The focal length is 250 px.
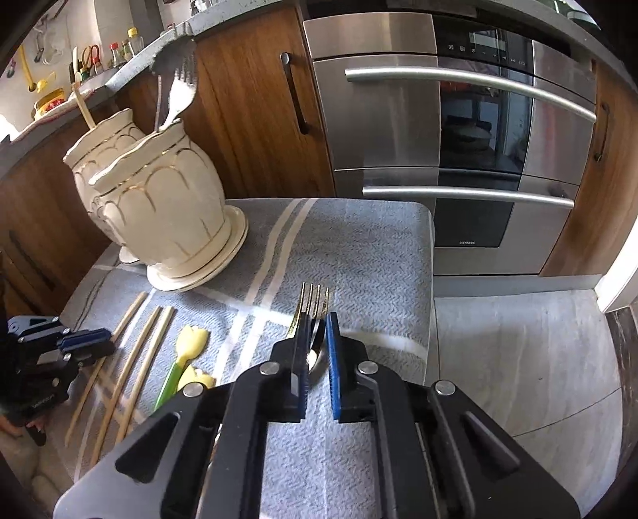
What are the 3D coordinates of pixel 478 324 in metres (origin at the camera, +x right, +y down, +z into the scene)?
(0.474, 0.183, 0.585)

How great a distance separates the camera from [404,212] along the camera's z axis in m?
0.192

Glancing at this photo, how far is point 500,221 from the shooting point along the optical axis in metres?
0.431

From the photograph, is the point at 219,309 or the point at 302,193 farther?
the point at 302,193

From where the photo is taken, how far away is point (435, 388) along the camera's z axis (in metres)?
0.064

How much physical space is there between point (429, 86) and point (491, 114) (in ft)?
0.407

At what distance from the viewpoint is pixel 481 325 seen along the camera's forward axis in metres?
0.580

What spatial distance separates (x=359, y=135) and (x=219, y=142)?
27.2cm

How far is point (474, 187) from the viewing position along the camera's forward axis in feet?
1.300

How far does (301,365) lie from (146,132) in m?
0.614

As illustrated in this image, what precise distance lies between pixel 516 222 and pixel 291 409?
0.600 m

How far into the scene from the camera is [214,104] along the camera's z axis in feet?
1.190

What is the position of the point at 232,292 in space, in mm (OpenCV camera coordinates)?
(-61, 22, 172)

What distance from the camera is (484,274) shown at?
0.563 m

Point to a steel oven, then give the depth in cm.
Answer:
[458,151], 35.5 cm

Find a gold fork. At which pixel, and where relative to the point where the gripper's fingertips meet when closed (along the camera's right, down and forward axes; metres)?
(313, 307), offset (-0.003, -0.009, 0.016)

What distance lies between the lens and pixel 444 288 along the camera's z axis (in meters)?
0.637

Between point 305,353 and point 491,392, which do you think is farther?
point 491,392

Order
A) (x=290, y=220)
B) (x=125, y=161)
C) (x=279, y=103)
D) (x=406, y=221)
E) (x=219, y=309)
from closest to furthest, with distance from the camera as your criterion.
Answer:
(x=125, y=161) → (x=219, y=309) → (x=406, y=221) → (x=290, y=220) → (x=279, y=103)

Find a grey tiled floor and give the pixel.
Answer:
(526, 359)
